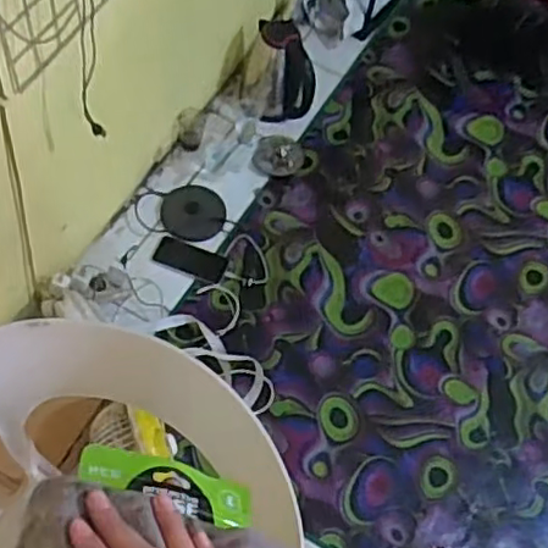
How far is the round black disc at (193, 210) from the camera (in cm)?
176.5
